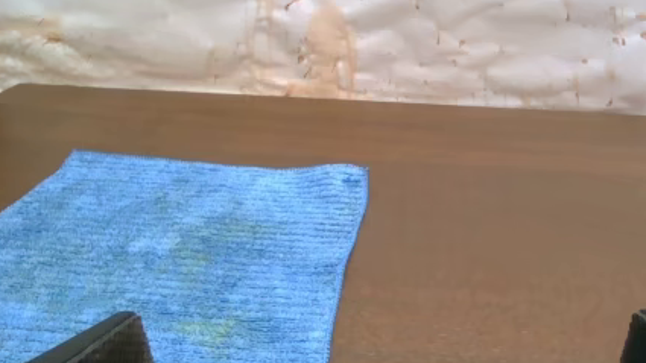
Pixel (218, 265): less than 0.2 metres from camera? no
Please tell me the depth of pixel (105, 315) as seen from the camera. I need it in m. 0.333 metres
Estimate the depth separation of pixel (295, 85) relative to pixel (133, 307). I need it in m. 0.298 metres
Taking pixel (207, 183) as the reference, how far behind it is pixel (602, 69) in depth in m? 0.087 metres
